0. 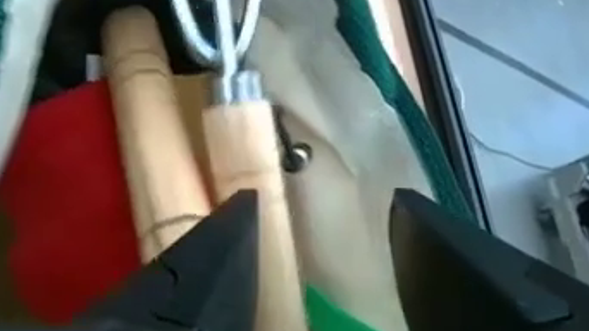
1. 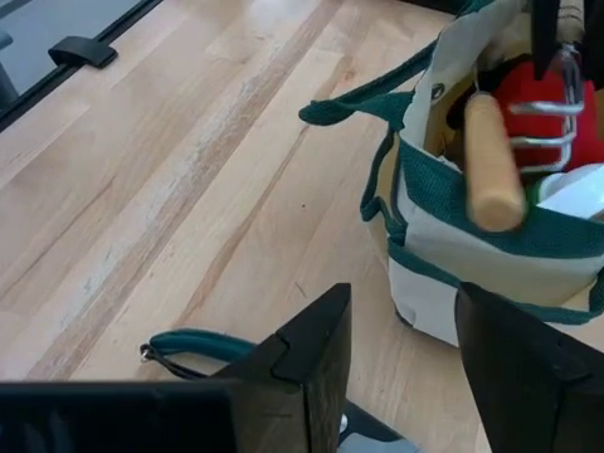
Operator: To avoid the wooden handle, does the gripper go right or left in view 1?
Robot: left
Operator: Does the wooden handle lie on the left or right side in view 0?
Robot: left
